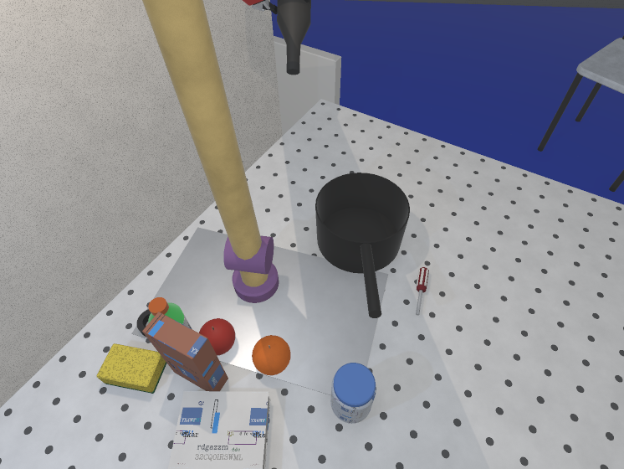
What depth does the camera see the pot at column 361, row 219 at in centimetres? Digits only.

99.2

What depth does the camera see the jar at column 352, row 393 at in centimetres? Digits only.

64.3

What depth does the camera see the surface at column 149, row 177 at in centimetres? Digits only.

106.4

